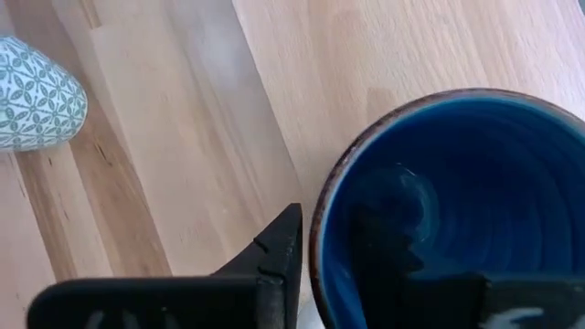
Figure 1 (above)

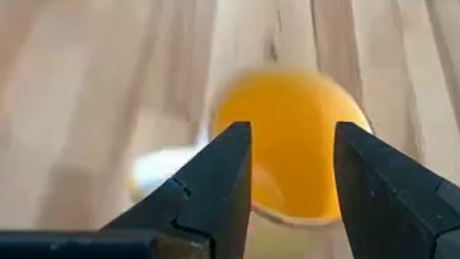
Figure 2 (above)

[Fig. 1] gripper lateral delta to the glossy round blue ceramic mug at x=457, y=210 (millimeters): right by 68
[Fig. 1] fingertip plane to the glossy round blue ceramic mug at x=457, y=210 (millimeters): 33
